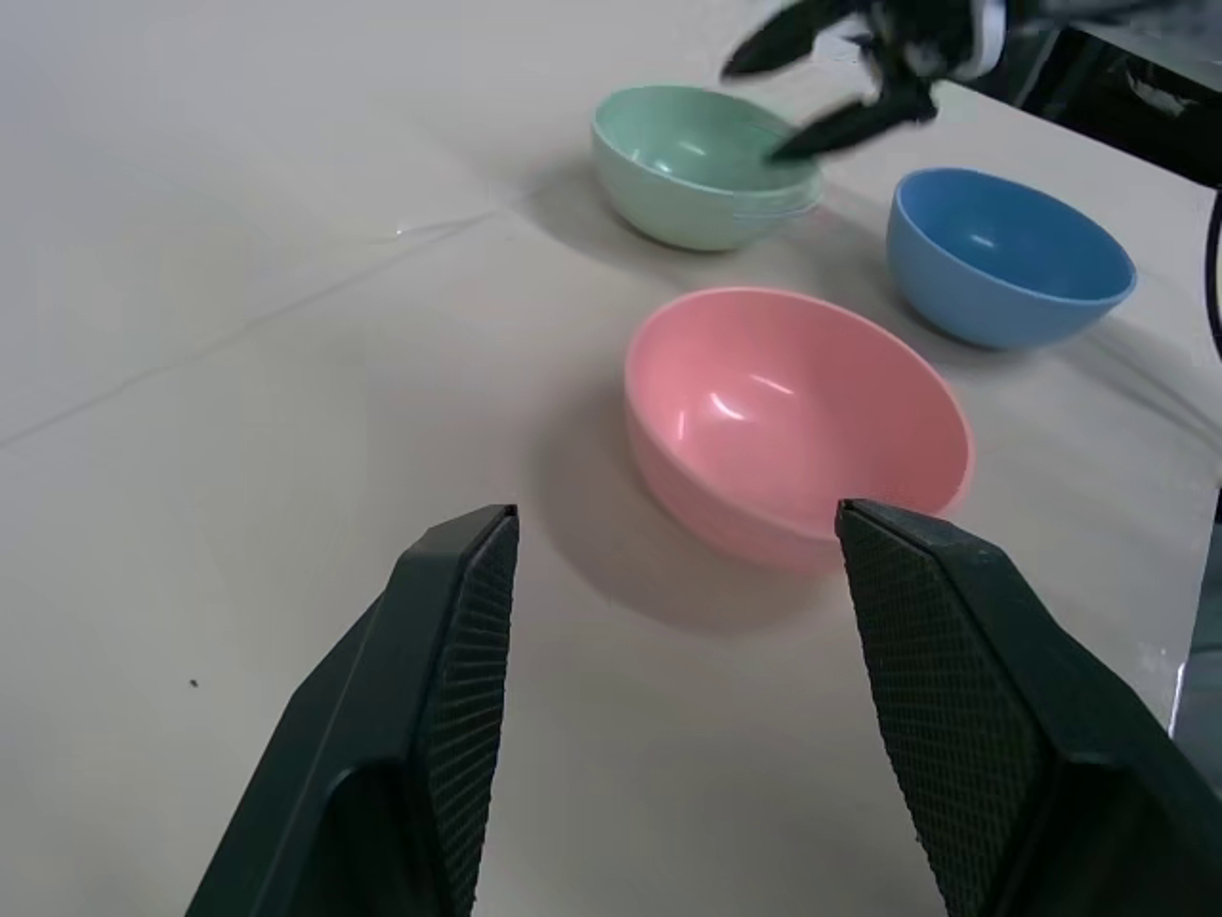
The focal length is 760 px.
the green bowl at (680, 151) width across:
120 millimetres
farther from lens, the green bowl at (680, 151) or the blue bowl at (995, 287):
The green bowl
